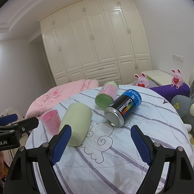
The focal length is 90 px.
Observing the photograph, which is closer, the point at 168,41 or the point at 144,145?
the point at 144,145

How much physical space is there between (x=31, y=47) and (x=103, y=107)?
349.4cm

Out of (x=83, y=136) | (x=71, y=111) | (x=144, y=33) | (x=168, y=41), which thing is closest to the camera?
(x=83, y=136)

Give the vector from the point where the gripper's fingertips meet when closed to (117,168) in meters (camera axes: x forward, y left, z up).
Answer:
(0.002, -0.030, -0.086)

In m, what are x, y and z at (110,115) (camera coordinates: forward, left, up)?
(0.223, -0.034, -0.047)

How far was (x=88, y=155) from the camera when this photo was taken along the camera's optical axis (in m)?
0.173

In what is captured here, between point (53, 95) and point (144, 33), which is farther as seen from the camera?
point (144, 33)

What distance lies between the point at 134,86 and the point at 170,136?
0.312m

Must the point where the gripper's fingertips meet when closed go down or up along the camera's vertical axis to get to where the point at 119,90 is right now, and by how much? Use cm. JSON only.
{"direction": "up", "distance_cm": 7.6}

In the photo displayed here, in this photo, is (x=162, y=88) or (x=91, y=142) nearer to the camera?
(x=91, y=142)

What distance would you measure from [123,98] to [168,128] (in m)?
0.146

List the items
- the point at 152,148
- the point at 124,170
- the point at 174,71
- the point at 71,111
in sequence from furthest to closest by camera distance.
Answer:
the point at 174,71 → the point at 71,111 → the point at 124,170 → the point at 152,148

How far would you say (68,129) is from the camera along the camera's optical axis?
10.4 centimetres

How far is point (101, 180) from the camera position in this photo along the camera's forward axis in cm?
11.2

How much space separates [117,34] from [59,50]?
1.350m

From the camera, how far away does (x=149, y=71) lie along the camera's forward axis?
151.6 centimetres

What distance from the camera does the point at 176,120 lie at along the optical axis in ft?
0.570

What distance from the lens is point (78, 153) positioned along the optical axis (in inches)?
7.17

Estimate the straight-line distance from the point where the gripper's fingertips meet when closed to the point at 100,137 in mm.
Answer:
104

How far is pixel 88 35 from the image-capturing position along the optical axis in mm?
1666

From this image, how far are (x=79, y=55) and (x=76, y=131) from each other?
200.7 centimetres

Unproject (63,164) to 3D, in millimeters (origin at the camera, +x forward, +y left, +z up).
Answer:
(156, 78, -151)

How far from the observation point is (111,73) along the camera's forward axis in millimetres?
1997

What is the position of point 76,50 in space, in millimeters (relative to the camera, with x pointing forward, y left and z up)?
(1838, 453, 1047)

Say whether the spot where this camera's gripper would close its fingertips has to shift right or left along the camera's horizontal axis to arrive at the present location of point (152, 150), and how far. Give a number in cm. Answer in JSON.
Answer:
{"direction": "right", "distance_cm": 4.2}

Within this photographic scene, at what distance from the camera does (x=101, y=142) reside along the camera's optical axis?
198 millimetres

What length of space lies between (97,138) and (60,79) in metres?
2.237
